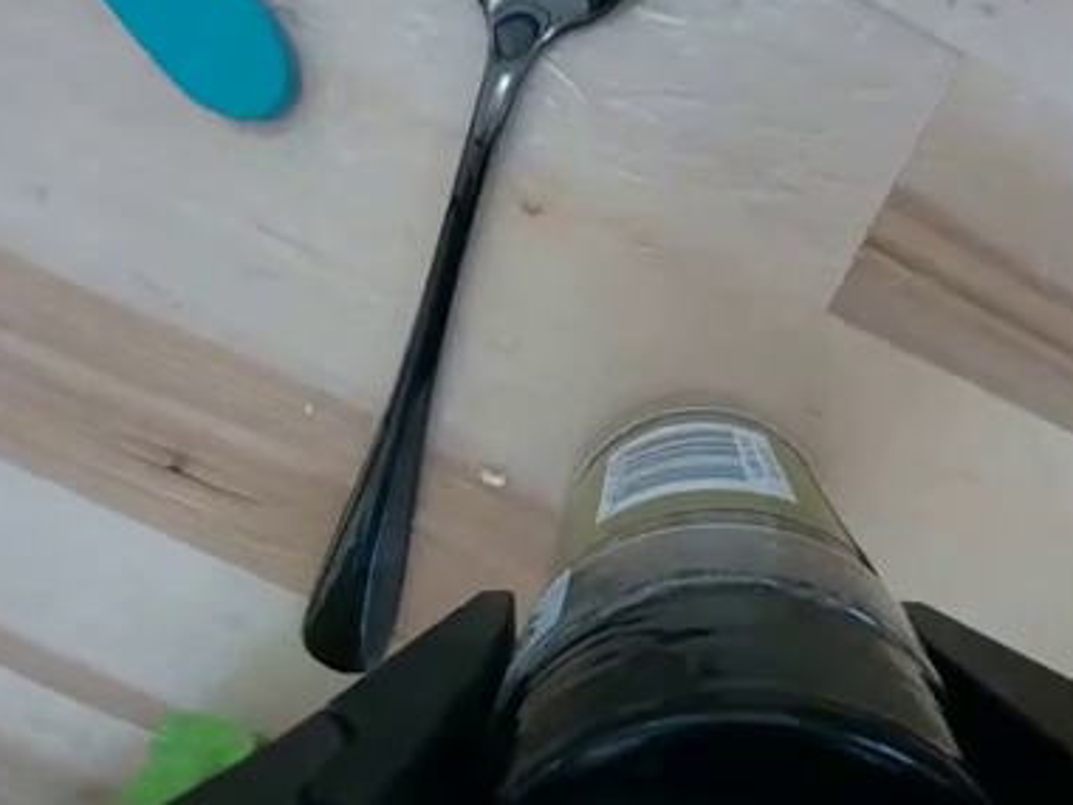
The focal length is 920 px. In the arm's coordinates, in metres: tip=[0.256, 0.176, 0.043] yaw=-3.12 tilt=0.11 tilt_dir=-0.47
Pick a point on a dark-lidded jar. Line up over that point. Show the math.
Dark-lidded jar: pixel (710, 605)
Where the gripper would land: (708, 639)
Error right in the picture ≈ 0.000 m
Error up in the picture ≈ 0.018 m
Picture right, in the arm's axes = (cos(yaw), sin(yaw)) = (cos(-3.12), sin(-3.12)) = (-1.000, -0.022)
Picture up, in the arm's axes = (-sin(yaw), cos(yaw)) = (0.022, -1.000)
Move = error right * picture right + error up * picture up = 0.000 * (-1.000, -0.022) + 0.018 * (0.022, -1.000) = (0.000, -0.018) m
Goal = tip + move = (0.256, 0.176) + (0.000, -0.018) = (0.256, 0.158) m
Length of the move = sqrt(0.000^2 + (-0.018)^2) = 0.018 m
Lined up before the move (within 0.02 m)? 0.018 < 0.02, so yes
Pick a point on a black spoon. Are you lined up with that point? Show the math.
Black spoon: pixel (433, 306)
Where the gripper would land: (708, 639)
Error right in the picture ≈ -0.047 m
Error up in the picture ≈ 0.032 m
Picture right, in the arm's axes = (cos(yaw), sin(yaw)) = (cos(-3.12), sin(-3.12)) = (-1.000, -0.022)
Picture up, in the arm's axes = (-sin(yaw), cos(yaw)) = (0.022, -1.000)
Move = error right * picture right + error up * picture up = -0.047 * (-1.000, -0.022) + 0.032 * (0.022, -1.000) = (0.048, -0.031) m
Goal = tip + move = (0.256, 0.176) + (0.048, -0.031) = (0.304, 0.145) m
Length of the move = sqrt(0.048^2 + (-0.031)^2) = 0.057 m
Lined up (within 0.02 m)? 0.057 >= 0.02, so no
